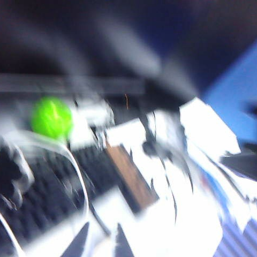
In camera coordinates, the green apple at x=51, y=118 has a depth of 47 cm.
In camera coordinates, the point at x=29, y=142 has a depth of 49 cm.
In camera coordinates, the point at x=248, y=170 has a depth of 35 cm.
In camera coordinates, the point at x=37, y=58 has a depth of 37 cm.
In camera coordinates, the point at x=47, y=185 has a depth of 42 cm.
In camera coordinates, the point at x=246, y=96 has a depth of 83 cm.
